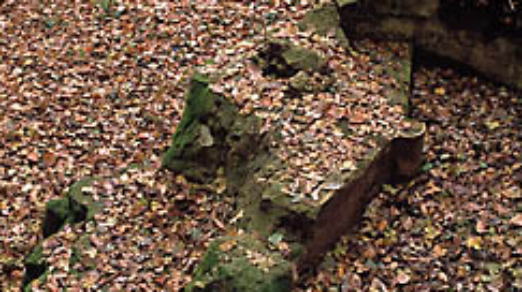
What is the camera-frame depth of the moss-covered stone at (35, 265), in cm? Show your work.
Edges: (41, 243), (23, 286)
Real size across the line of sight: about 39.3 cm
Size in the image = sqrt((41 - 23)^2 + (286 - 243)^2) = 47 px
Focal length: about 710 px
Depth = focal length * real size / size in the image = 710 * 39.3 / 47 = 593.7 cm
